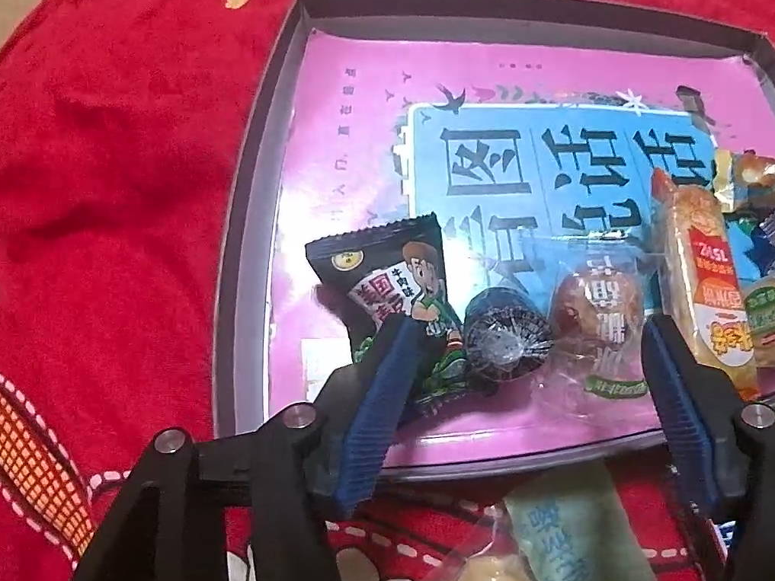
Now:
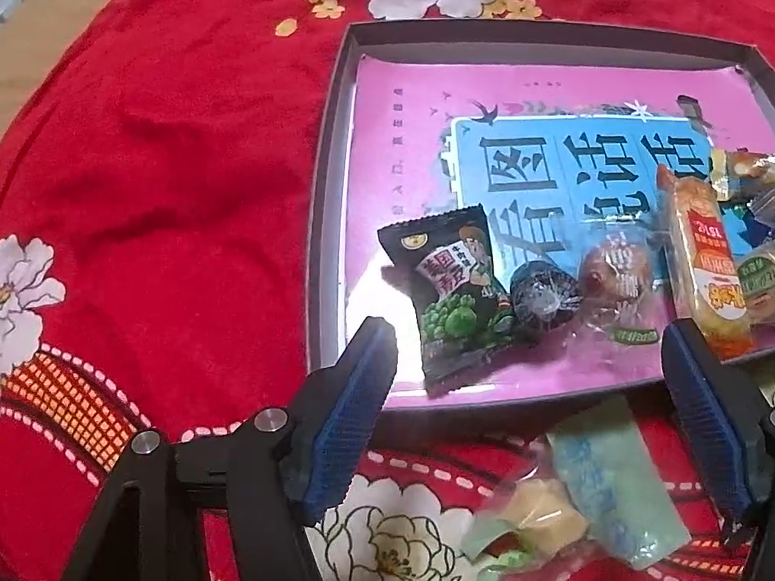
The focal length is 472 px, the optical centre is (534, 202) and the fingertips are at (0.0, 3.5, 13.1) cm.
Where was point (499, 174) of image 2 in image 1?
[461, 174]
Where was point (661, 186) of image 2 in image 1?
[656, 195]
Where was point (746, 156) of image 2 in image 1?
[755, 160]
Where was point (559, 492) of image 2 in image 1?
[517, 571]
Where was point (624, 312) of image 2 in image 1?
[605, 359]
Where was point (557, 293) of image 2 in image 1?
[520, 337]
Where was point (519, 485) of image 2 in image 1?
[470, 562]
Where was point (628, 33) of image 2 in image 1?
[622, 12]
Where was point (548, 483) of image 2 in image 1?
[505, 561]
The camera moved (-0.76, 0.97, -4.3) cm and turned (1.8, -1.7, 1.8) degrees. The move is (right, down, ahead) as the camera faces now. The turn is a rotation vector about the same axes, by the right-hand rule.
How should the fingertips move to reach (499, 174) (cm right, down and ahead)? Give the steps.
Same point in image 1: (461, 174)
Lens distortion: small
With the camera's turn undone = (461, 174) rotated by (-1.8, 1.7, -1.8) degrees = (475, 191)
Parallax in x = 475 - 499 = -24 px
Pixels from centre = 475 - 534 = -59 px
Depth = (focal length * move right - pixels from centre * move ahead) / parallax = (472 * (-0.76) - (-59) * (-4.3)) / (-24) = (-358.72 - 253.7) / (-24) = -612.42 / (-24) = 25.5 cm
Right of the camera = (x - centre x) * depth / focal length = (499 - 534) * 25.5 / 472 = -1.9 cm
Down from the camera = (y - centre y) * depth / focal length = (174 - 202) * 25.5 / 472 = -1.5 cm
Offset = (right, down, depth) - fingertips = (-1.9, -1.5, 25.5) - (0.0, 3.5, 13.1) = (-1.9, -5.0, 12.4) cm
Between the fingers? no
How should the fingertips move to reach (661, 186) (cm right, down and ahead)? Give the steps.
Same point in image 1: (656, 195)
Lens distortion: small
With the camera's turn undone = (656, 195) rotated by (-1.8, 1.7, -1.8) degrees = (671, 206)
Parallax in y = 206 - 186 = 20 px
Pixels from centre = 206 - 202 = 4 px
Depth = (focal length * move down - pixels from centre * move ahead) / parallax = (472 * 0.97 - 4 * (-4.3)) / 20 = (457.84 - (-17.2)) / 20 = 475.04 / 20 = 23.8 cm
Right of the camera = (x - centre x) * depth / focal length = (661 - 534) * 23.8 / 472 = 6.4 cm
Down from the camera = (y - centre y) * depth / focal length = (186 - 202) * 23.8 / 472 = -0.8 cm
Offset = (right, down, depth) - fingertips = (6.4, -0.8, 23.8) - (0.0, 3.5, 13.1) = (6.4, -4.3, 10.7) cm
Between the fingers? no
